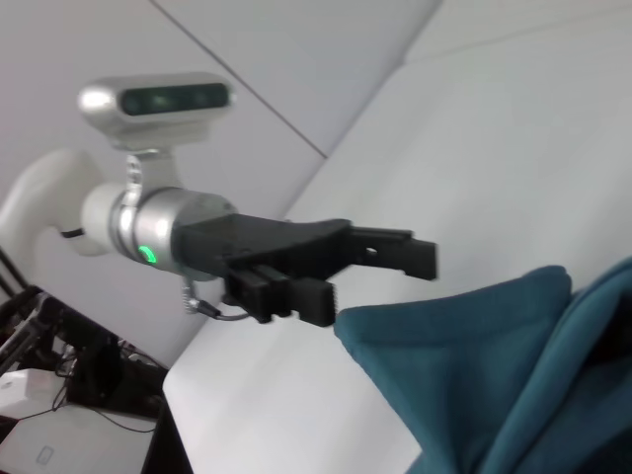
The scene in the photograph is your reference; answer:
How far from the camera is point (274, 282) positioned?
26.6cm

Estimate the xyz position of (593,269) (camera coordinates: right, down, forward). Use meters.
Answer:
(0.172, 0.018, 0.381)

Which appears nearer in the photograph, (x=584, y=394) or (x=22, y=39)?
(x=584, y=394)

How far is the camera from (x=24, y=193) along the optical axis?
0.438 metres

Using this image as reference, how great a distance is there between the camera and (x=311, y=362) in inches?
22.97

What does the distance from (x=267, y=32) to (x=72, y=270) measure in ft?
1.411

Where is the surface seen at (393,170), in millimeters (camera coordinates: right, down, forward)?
(85, -83, 709)

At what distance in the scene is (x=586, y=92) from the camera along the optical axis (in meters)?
0.503

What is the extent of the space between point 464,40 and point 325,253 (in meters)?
0.555

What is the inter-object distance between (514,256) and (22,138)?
2.086 feet

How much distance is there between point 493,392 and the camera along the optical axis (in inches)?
12.07

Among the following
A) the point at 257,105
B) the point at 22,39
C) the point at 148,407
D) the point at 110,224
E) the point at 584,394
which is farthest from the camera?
the point at 148,407

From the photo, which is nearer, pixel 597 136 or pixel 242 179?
pixel 597 136

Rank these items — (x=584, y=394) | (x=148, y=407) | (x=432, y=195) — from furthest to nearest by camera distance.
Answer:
(x=148, y=407), (x=432, y=195), (x=584, y=394)

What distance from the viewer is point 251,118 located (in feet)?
2.890

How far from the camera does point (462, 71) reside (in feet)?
2.380

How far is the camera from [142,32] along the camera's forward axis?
80.6cm

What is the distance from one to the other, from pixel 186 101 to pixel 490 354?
0.222 meters

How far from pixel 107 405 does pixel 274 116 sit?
1155 millimetres

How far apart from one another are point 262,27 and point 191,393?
516mm

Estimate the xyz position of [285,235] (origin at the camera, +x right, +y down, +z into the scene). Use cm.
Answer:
(-1.9, -0.2, 32.1)

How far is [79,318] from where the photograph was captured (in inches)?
59.17

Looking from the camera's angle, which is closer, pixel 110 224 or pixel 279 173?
pixel 110 224
